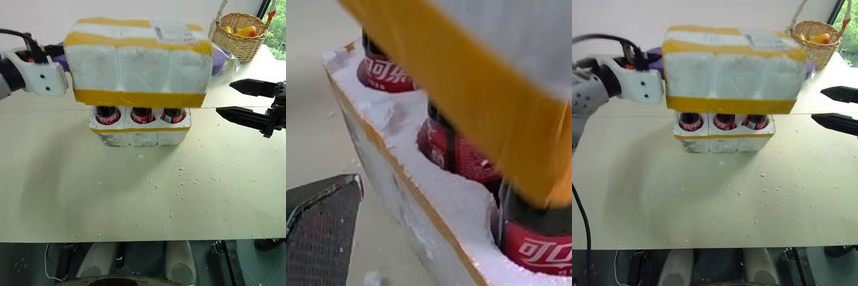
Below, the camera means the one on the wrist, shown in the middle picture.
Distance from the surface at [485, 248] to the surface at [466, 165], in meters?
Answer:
Roughly 0.054m
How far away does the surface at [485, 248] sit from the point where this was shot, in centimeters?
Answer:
Roughly 24.5cm
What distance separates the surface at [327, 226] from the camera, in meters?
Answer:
Roughly 0.087m
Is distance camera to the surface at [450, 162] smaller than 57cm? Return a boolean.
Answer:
True
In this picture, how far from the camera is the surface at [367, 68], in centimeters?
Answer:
Roughly 35.6cm
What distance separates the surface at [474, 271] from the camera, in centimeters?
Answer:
Roughly 24.1cm
